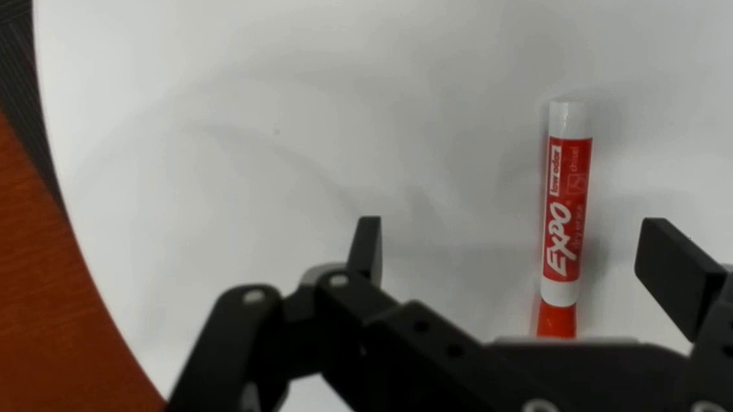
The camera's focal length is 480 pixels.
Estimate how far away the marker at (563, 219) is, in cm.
19.9
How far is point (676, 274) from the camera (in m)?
0.135
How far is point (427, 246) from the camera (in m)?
0.232
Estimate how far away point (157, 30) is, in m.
0.201
